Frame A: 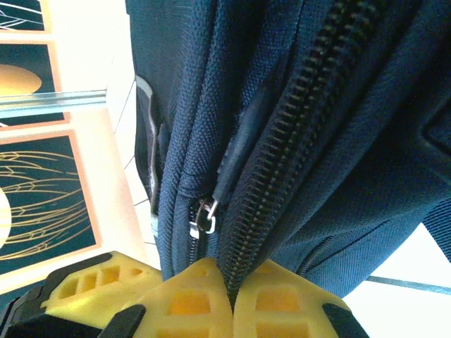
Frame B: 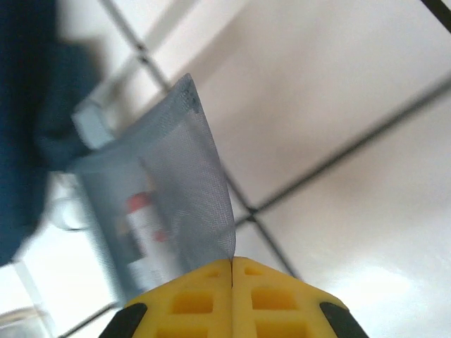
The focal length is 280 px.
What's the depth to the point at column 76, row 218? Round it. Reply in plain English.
It's roughly 19 cm from the lens.
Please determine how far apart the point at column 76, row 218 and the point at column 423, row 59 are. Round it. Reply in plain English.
Around 21 cm.
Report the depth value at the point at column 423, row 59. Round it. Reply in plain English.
Approximately 10 cm.
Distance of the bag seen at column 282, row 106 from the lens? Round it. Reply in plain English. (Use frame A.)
Its depth is about 6 cm.
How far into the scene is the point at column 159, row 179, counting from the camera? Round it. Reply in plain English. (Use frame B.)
Close to 14 cm.
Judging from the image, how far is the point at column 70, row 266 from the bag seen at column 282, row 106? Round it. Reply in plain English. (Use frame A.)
The distance is about 16 cm.
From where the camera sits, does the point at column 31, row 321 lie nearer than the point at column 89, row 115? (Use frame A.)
yes
